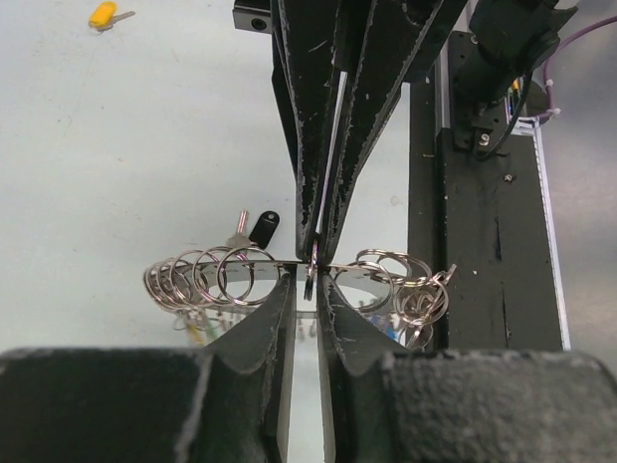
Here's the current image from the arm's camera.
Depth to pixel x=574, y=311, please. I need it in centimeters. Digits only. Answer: 40.2
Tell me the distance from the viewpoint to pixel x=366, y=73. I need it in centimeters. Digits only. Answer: 10.3
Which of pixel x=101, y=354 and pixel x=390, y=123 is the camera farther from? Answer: pixel x=390, y=123
